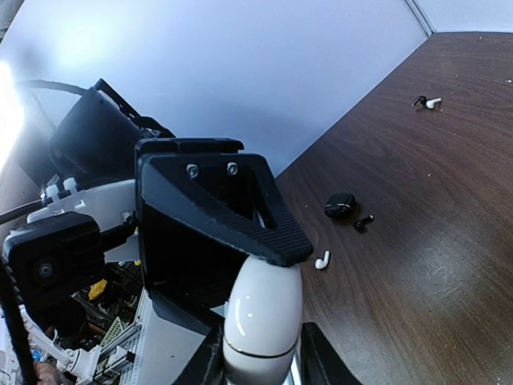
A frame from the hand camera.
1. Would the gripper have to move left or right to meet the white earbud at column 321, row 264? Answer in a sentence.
The white earbud at column 321, row 264 is positioned to the gripper's right.
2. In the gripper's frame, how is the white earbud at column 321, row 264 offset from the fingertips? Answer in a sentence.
The hand-frame displacement from the fingertips to the white earbud at column 321, row 264 is 8.7 cm to the right, 16.4 cm down and 24.5 cm forward.
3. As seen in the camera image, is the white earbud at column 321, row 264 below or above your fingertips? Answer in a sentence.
The white earbud at column 321, row 264 appears above the fingertips in the camera image.
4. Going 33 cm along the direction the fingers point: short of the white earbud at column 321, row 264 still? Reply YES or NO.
NO
